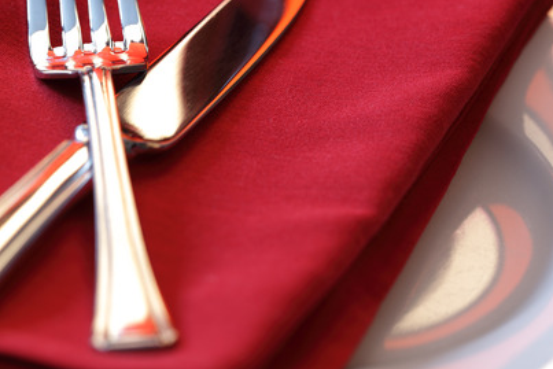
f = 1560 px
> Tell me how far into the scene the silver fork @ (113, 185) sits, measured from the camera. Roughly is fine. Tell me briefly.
Relative to the camera, the silver fork @ (113, 185) sits at a depth of 48 cm.
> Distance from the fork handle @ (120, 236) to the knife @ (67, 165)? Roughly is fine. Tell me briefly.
Going straight from the knife @ (67, 165) to the fork handle @ (120, 236) covers 4 cm.
